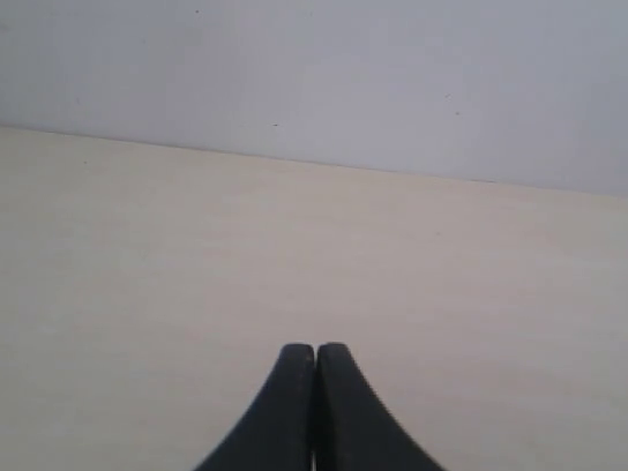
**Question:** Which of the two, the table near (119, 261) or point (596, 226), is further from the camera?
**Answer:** point (596, 226)

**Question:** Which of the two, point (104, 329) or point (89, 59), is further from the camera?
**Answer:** point (89, 59)

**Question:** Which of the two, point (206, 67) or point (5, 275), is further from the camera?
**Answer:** point (206, 67)

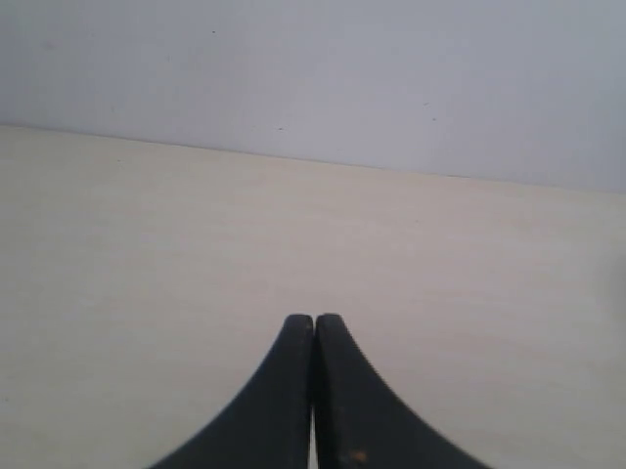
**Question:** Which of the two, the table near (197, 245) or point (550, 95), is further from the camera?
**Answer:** point (550, 95)

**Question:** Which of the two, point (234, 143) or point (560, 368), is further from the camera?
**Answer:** point (234, 143)

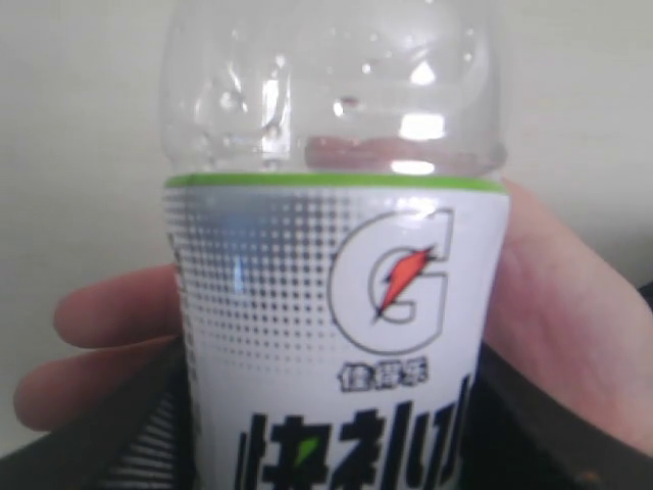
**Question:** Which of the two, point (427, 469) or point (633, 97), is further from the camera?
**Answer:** point (633, 97)

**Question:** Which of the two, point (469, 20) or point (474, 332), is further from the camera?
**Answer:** point (469, 20)

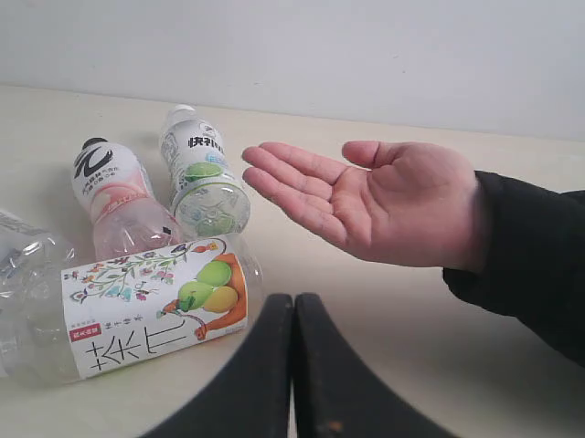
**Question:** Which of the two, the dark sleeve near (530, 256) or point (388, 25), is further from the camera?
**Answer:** point (388, 25)

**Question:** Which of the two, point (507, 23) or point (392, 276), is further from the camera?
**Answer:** point (507, 23)

